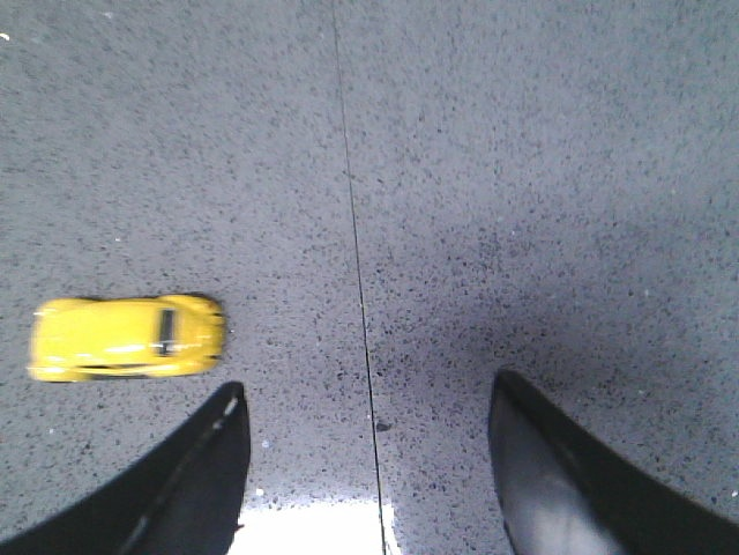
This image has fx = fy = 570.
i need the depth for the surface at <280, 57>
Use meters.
0.38 meters.
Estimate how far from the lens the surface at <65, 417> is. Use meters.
0.34 meters.
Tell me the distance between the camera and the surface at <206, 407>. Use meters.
0.10 meters.
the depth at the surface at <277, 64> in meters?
0.38 meters.
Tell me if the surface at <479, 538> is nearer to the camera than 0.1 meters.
No.
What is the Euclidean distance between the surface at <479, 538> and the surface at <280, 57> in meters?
0.32 meters.
